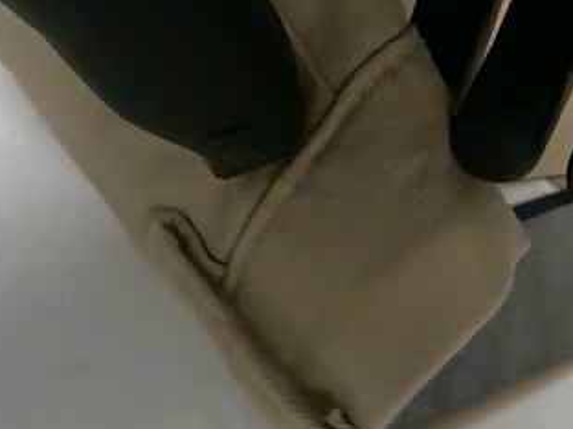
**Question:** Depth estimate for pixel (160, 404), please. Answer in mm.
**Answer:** 161 millimetres

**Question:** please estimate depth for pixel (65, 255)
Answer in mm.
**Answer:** 166 millimetres

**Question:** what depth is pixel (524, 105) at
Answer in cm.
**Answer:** 11.3 centimetres

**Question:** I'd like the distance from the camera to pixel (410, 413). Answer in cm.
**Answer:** 17.6 centimetres

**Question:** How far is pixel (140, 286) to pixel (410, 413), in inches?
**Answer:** 2.8 inches

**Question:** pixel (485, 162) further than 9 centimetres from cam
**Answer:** yes

